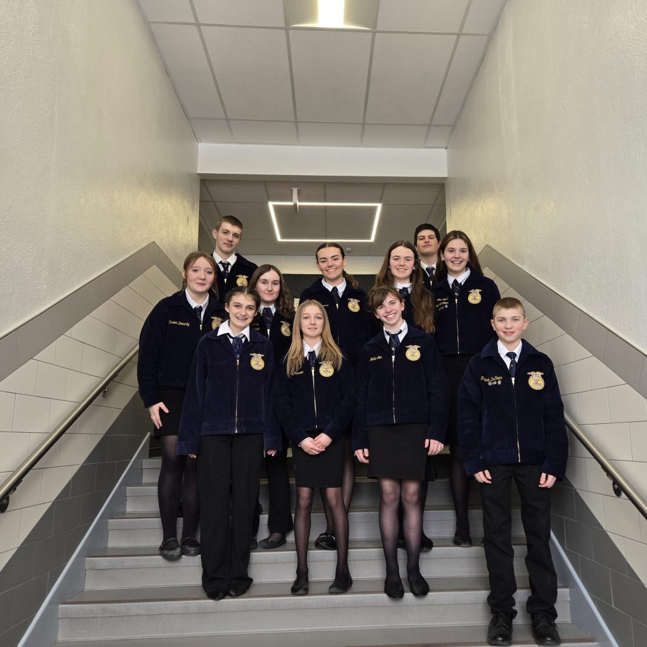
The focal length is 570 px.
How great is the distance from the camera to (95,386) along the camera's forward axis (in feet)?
9.85

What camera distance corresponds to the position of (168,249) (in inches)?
187

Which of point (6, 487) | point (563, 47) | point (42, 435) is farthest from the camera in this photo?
point (563, 47)

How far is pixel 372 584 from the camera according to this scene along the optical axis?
8.89 feet

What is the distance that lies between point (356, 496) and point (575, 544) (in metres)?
1.21

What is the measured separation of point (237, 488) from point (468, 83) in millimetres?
3945

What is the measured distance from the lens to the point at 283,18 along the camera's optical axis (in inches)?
160

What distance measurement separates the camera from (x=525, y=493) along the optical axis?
2.50 meters

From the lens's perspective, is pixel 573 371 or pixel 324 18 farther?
pixel 324 18

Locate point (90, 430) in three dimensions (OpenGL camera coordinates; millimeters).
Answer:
(-1247, -572, -3025)

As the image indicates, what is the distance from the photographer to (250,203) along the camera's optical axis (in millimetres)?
6883

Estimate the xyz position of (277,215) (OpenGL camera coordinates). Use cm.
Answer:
(-59, 140, -730)

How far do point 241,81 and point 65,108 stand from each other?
7.86ft

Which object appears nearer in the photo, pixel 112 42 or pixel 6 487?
pixel 6 487

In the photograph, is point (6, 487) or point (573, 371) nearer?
point (6, 487)

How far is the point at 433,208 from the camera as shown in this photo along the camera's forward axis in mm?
7051

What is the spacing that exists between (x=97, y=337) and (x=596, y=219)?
8.49ft

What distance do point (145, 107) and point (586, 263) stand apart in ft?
10.5

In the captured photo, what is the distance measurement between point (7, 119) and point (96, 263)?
1.07m

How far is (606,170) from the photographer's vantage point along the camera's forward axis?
7.90 ft

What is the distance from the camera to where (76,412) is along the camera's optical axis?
102 inches

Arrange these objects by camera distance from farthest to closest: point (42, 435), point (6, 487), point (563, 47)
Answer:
point (563, 47) → point (42, 435) → point (6, 487)

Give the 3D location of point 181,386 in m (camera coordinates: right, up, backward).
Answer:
(-0.76, -0.33, -3.02)
